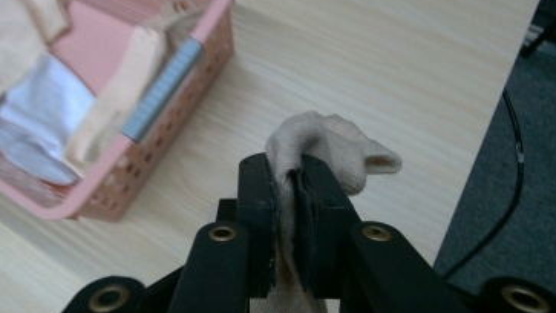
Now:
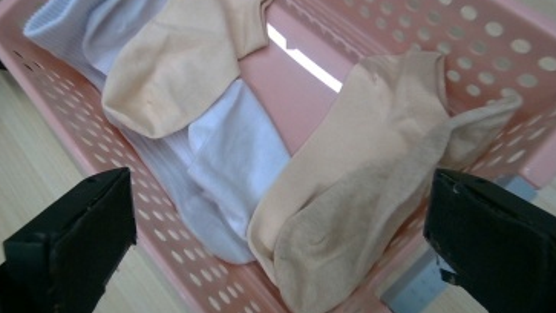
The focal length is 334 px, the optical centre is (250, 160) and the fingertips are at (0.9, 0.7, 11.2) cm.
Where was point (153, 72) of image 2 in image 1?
out of view
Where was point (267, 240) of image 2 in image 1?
[80, 156]
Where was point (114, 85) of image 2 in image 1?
out of view
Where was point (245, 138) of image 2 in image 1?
[56, 92]
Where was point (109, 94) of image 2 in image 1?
out of view
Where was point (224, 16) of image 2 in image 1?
[27, 11]
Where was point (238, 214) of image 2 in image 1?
[53, 142]
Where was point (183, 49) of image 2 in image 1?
out of view
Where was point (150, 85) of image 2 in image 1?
out of view
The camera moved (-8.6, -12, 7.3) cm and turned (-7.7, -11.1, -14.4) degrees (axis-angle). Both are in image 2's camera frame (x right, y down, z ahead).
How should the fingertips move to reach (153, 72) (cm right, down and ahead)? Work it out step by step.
Match in image 1: out of view, so can't triangulate
Depth by eye ≈ 25.2 cm
Right of the camera = (x − centre x) × depth ÷ focal length = (153 − 250) × 25.2 ÷ 334 = -7.3 cm
Down from the camera = (y − centre y) × depth ÷ focal length = (72 − 160) × 25.2 ÷ 334 = -6.6 cm
Offset = (right, down, depth) − fingertips = (-7.3, -6.6, 25.2) − (0.9, 0.7, 11.2) = (-8.2, -7.3, 14.0) cm
Between the fingers? no
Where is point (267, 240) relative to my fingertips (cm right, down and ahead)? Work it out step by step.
Match in image 1: (80, 156)
Lens distortion: small
With the camera's turn undone = (80, 156) rotated by (7.7, 11.1, 14.4) degrees = (164, 81)
Parallax in y = 81 − 240 = -159 px
Pixels from centre = 81 − 160 = -79 px
Depth = (focal length × move down − pixels from centre × move ahead) ÷ parallax = (334 × (-12) − (-79) × 7.3) ÷ (-159) = (-4008 − (-576.7)) ÷ (-159) = -3431.3 ÷ (-159) = 21.6 cm
Right of the camera = (x − centre x) × depth ÷ focal length = (267 − 250) × 21.6 ÷ 334 = 1.1 cm
Down from the camera = (y − centre y) × depth ÷ focal length = (240 − 160) × 21.6 ÷ 334 = 5.2 cm
Offset = (right, down, depth) − fingertips = (1.1, 5.2, 21.6) − (0.9, 0.7, 11.2) = (0.2, 4.5, 10.4) cm
Between the fingers? no
